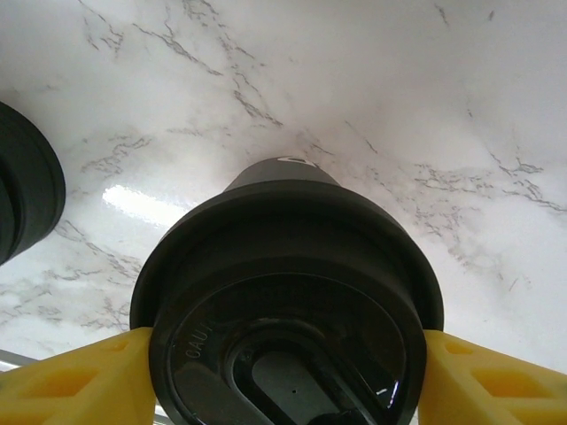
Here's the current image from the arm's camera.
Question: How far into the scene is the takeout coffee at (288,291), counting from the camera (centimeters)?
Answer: Estimated at 8.0 cm.

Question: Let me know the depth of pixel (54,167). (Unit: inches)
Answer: That's 7.3 in.

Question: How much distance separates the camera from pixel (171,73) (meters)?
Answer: About 0.175 m from the camera.

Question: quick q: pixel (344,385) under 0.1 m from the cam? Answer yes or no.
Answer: yes

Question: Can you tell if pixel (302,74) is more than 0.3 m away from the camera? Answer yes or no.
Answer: no

